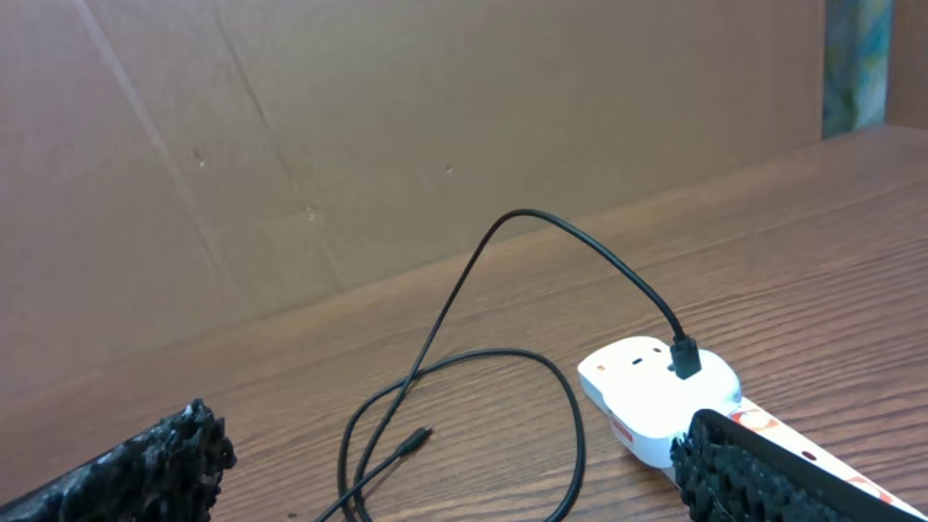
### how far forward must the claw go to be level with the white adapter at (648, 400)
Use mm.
134 mm

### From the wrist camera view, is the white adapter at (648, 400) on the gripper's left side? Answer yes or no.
No

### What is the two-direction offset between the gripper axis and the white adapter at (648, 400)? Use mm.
105 mm right and 109 mm down

